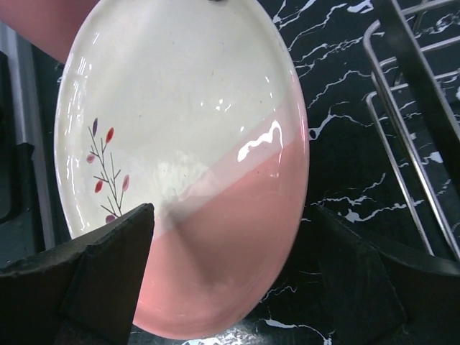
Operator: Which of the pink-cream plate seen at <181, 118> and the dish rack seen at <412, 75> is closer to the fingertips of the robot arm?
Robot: the pink-cream plate
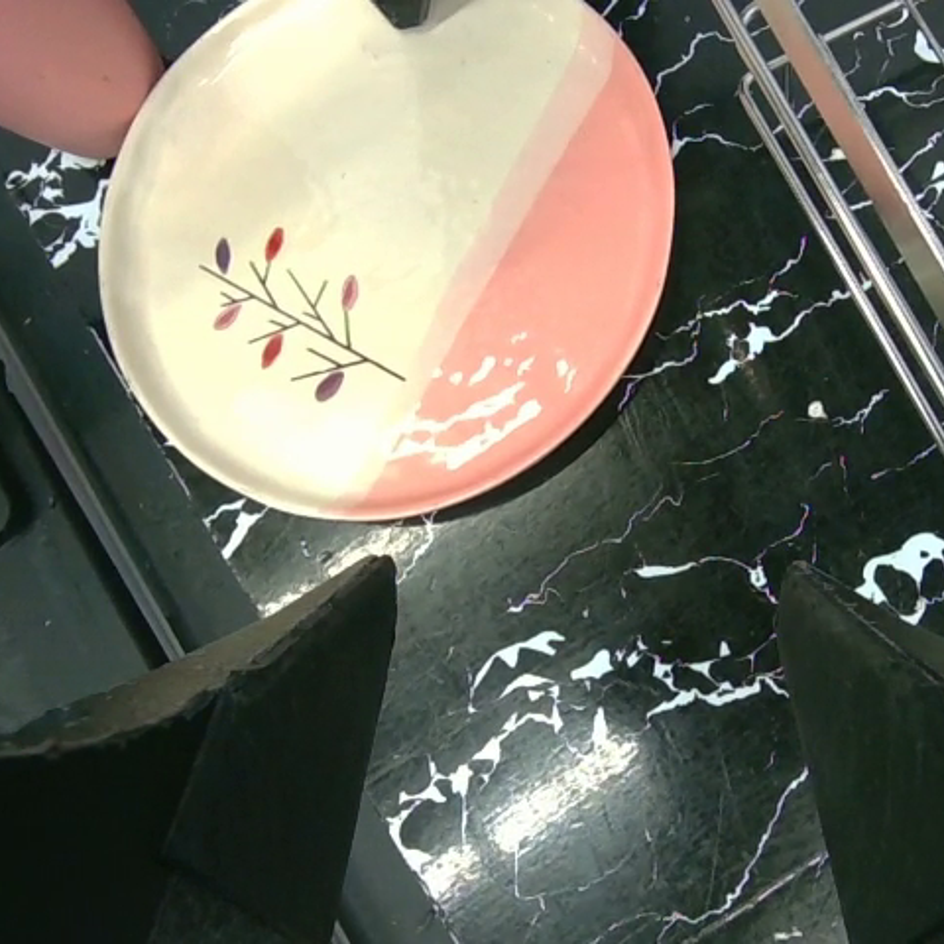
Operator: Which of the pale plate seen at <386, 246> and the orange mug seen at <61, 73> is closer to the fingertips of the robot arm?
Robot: the pale plate
